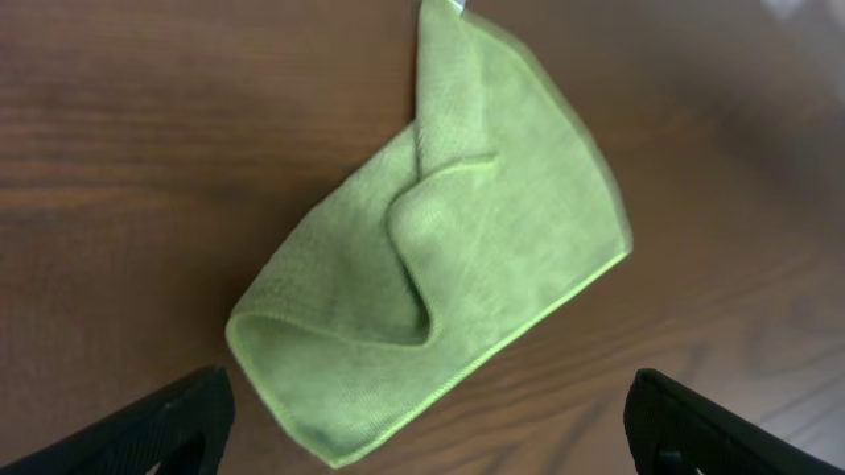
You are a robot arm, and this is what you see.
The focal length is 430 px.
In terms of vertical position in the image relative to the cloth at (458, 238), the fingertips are further down.
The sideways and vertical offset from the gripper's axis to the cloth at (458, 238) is 2.2 cm to the right and 5.1 cm down.
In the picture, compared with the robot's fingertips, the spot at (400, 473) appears lower.
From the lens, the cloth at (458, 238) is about 28.1 cm away.
